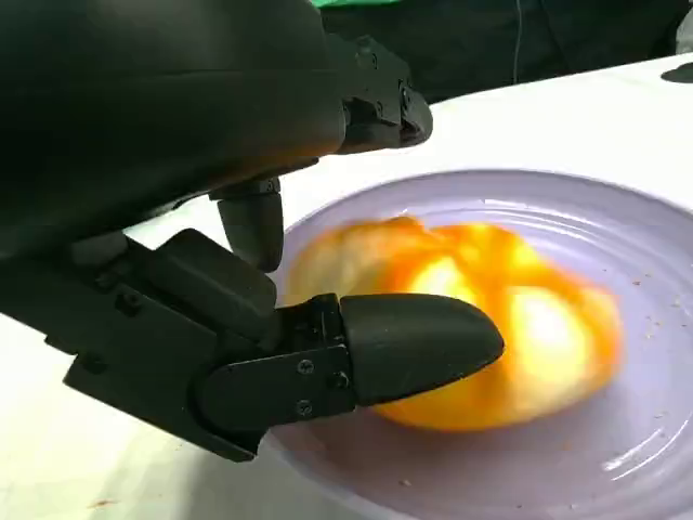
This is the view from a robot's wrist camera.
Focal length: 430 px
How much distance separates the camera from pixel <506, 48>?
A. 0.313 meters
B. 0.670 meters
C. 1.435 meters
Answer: B.
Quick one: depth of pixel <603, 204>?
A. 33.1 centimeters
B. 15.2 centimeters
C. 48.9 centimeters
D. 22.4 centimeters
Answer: D.
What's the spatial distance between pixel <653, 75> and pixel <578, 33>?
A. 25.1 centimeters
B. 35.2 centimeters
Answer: A.
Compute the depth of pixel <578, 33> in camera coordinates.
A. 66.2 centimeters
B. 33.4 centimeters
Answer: A.
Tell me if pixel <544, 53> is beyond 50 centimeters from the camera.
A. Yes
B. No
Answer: A.
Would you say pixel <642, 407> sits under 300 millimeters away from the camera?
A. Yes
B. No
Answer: A.
